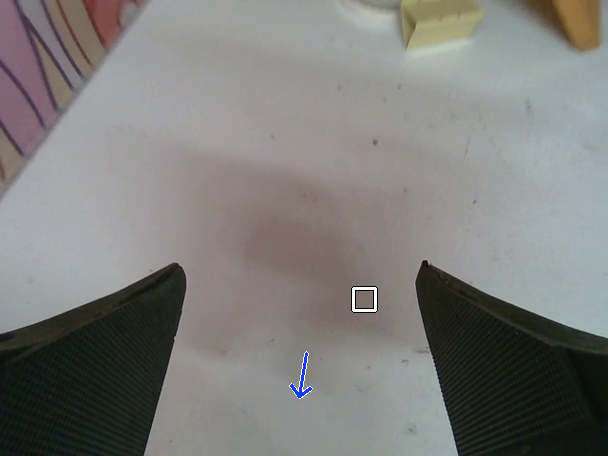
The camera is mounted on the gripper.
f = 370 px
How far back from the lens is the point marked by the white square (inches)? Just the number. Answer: 8.1
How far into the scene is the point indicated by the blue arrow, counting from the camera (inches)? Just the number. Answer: 7.4
